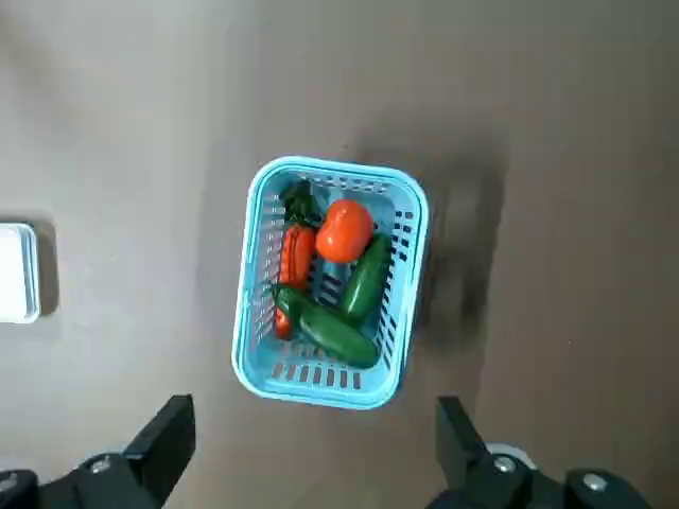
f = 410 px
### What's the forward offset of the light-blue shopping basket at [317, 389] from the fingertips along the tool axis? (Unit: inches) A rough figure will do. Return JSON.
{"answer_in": 12}

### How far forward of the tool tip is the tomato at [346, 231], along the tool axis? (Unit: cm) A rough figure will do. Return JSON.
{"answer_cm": 38}

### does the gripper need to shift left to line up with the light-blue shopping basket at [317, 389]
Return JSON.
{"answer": true}

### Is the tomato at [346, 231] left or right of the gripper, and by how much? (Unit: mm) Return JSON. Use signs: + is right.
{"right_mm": 14}

